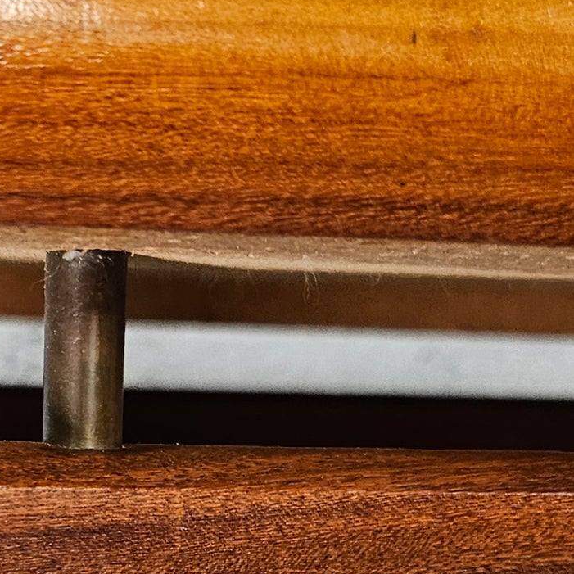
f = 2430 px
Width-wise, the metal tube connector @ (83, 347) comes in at 10 mm.
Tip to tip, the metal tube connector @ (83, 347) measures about 25 mm.
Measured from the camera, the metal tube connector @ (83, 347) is 313 mm away.
